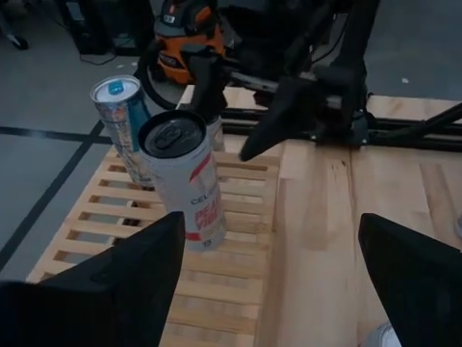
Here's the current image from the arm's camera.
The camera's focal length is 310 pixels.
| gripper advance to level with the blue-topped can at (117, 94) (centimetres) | 23.3 |
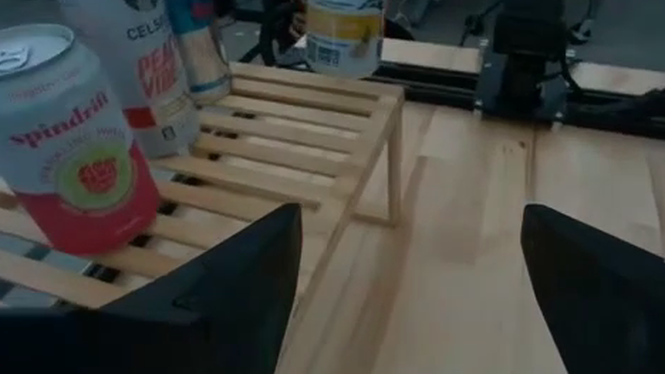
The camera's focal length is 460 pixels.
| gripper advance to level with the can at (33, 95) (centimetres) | 10.3 |
